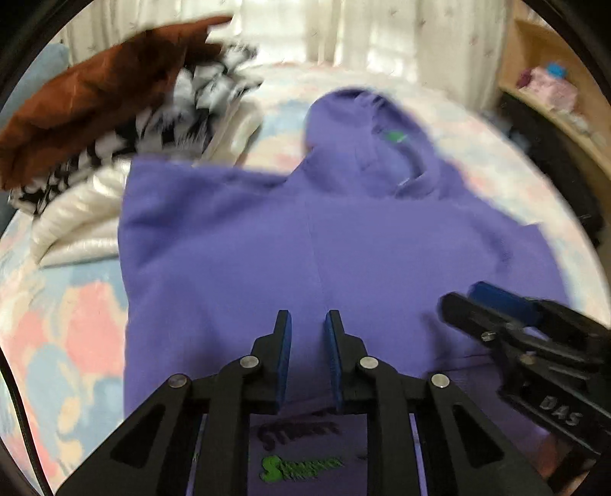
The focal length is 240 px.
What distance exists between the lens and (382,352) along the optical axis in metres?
0.133

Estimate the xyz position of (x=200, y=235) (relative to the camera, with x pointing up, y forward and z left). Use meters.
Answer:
(0.018, 0.166, 0.079)

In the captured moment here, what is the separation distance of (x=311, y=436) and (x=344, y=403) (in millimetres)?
71

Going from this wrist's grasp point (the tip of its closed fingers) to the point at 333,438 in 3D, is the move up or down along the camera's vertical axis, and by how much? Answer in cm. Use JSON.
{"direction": "down", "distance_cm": 7.0}

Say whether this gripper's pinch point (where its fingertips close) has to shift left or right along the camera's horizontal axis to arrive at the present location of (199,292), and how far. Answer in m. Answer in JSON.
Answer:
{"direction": "left", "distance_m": 0.070}

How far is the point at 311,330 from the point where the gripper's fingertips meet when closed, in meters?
0.015

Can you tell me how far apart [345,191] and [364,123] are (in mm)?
160

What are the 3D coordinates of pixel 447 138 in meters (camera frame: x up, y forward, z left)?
(0.266, 0.398, -0.317)

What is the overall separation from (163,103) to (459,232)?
282 millimetres

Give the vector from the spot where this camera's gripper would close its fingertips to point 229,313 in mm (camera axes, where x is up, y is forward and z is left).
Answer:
(0, 11, 47)

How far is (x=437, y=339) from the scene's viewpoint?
0.139 m

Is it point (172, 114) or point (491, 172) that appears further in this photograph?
point (491, 172)

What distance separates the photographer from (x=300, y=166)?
9.09 inches

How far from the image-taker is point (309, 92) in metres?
0.463

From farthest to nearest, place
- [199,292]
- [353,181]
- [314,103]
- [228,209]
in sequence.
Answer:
[314,103] → [353,181] → [228,209] → [199,292]

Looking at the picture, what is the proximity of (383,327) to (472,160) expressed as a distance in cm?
44.1

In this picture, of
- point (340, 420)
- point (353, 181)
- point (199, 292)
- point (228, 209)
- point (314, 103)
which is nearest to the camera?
point (340, 420)

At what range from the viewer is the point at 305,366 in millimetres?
129

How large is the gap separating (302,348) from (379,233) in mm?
112

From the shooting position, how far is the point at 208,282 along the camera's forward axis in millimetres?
151

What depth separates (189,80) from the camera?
0.394 ft

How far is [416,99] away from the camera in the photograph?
1.867ft

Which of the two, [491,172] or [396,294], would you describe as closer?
[396,294]

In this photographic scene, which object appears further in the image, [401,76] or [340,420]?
[401,76]

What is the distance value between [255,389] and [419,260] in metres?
0.161

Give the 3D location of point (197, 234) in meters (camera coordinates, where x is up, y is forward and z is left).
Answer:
(0.019, 0.165, 0.081)

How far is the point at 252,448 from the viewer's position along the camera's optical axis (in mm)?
99
